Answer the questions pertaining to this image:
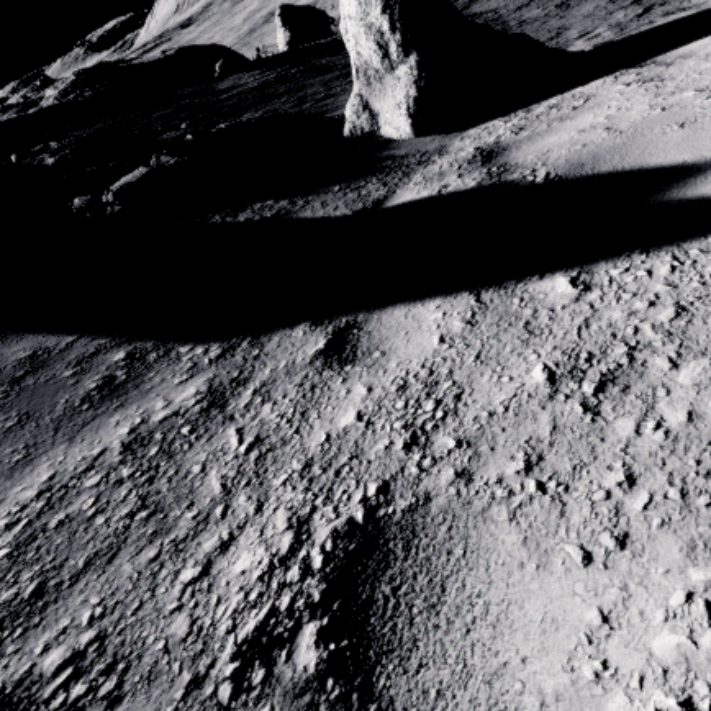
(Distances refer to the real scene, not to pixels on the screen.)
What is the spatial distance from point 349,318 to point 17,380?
7.00 ft

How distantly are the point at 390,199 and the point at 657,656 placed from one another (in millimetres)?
4119

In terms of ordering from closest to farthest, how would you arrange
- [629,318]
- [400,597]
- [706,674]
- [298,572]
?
1. [706,674]
2. [400,597]
3. [298,572]
4. [629,318]

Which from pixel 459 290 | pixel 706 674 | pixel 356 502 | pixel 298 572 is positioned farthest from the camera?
pixel 459 290

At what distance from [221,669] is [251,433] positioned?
3.20 ft

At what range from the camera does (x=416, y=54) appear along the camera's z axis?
242 inches

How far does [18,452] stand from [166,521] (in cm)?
121

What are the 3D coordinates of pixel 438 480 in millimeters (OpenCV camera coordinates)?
(258, 375, 1577)

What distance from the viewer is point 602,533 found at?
3.99 feet

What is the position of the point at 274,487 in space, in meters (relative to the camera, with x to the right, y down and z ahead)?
(-0.27, 0.46, 1.89)

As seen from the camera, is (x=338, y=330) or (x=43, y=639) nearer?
(x=43, y=639)

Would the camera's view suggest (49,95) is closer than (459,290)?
No

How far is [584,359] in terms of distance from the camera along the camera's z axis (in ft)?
5.64

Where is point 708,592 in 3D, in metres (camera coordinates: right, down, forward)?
(0.72, 0.48, 1.02)

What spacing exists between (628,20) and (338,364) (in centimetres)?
1200

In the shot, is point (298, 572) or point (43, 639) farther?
point (43, 639)

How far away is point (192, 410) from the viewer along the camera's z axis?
102 inches

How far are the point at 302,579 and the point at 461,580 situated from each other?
471 mm

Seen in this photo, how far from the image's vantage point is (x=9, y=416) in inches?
119

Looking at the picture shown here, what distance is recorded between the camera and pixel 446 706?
42.5 inches

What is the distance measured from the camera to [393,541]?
1472 mm

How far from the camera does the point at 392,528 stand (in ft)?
4.96

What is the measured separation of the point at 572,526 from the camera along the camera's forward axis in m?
1.26
